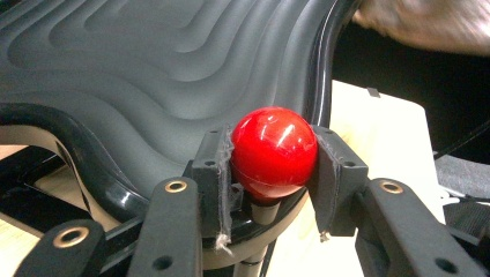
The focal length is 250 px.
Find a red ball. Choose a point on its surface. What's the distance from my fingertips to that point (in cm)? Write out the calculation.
Where the fingertips would meet: pixel (266, 155), depth ≈ 11.4 cm
Red ball: pixel (274, 154), depth ≈ 8.4 cm
Ahead = object depth − fingertip depth = 8.4 − 11.4 = -3.0 cm
Right of the fingertips ≈ 0.0 cm
Down from the fingertips ≈ -0.2 cm
Straight-line distance = √(ahead² + right² + down²) = √((-3.0)² + 0.0² + (-0.2)²) = 3.0 cm
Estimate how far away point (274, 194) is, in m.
0.090
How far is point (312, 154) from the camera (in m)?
0.090
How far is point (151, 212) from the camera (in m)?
0.064
